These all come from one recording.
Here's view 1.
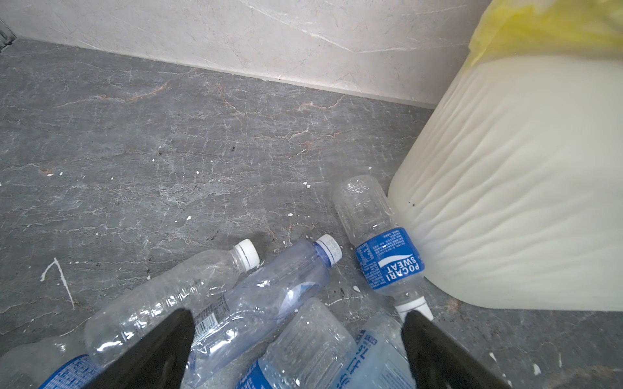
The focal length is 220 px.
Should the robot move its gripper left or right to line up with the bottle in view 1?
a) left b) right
a)

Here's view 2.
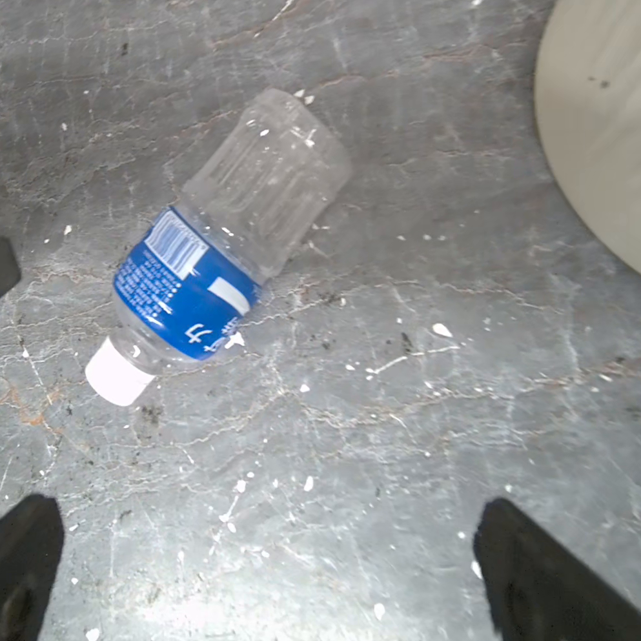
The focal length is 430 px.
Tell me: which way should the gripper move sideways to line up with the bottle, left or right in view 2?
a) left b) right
a)

